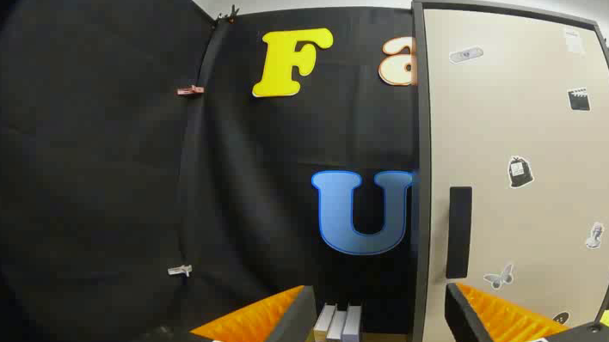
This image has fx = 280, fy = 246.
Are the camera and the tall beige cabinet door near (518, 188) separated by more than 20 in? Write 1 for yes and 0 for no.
0
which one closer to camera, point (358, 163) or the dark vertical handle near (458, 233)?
I'd say the dark vertical handle near (458, 233).
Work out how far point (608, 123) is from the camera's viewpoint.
I'd say 25.1 cm.
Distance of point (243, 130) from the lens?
Point (243, 130) sits about 95.2 cm away.
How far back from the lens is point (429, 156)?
Around 35.8 cm.
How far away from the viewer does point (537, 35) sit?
Roughly 30.3 cm from the viewpoint.
